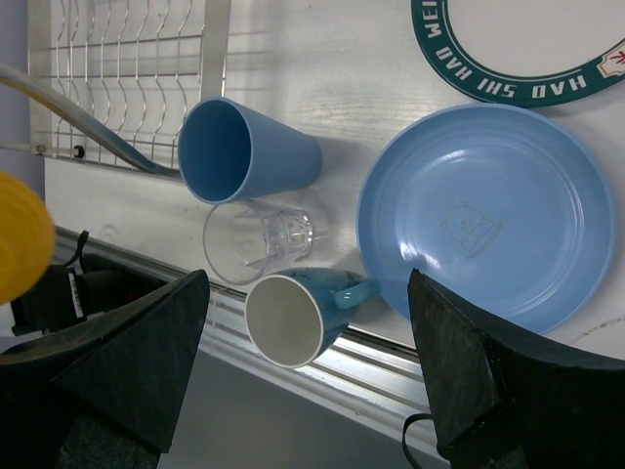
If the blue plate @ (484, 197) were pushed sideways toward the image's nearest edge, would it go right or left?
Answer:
right
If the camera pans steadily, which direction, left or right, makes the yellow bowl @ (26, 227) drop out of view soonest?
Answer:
right
